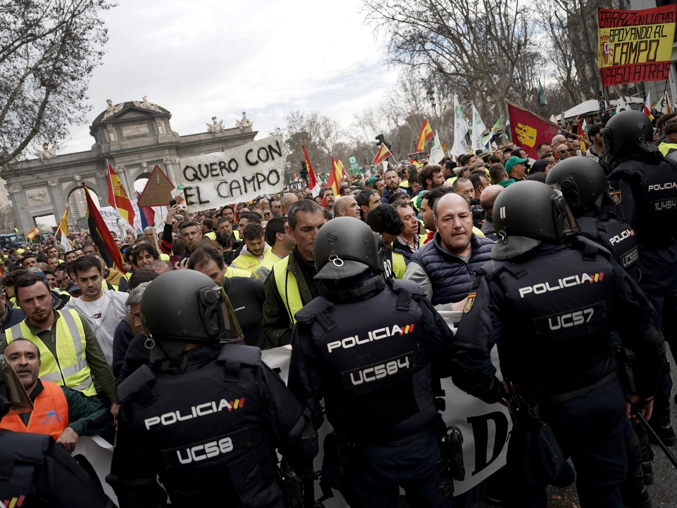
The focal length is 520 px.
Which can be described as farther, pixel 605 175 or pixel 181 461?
pixel 605 175

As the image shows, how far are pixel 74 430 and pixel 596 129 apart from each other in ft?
24.7

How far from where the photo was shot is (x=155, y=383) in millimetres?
2277

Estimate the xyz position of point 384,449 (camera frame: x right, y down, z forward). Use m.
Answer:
(0.23, 0.96, 2.55)

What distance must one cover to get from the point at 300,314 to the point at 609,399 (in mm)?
1653

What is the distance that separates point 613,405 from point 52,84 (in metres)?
21.9

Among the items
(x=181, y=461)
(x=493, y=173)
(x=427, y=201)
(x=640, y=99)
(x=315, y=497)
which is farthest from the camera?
(x=640, y=99)

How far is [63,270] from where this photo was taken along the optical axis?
865 centimetres

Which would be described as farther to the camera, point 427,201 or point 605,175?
point 427,201

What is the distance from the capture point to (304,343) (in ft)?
8.46

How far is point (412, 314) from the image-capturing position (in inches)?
101

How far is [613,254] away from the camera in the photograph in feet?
11.6

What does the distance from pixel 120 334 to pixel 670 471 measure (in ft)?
13.3

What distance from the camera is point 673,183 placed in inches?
164

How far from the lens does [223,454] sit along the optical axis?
2.25 meters

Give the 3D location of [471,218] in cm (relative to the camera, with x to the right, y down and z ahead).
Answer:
(95, -25, 371)

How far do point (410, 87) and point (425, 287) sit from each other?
188ft

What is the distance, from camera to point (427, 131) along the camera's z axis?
17032 mm

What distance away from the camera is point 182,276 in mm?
2426

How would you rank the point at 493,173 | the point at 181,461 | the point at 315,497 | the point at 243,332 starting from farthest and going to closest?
the point at 493,173, the point at 243,332, the point at 315,497, the point at 181,461

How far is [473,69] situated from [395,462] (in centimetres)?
3111

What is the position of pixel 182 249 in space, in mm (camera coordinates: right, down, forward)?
(-2448, -65, 8119)

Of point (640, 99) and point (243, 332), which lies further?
point (640, 99)
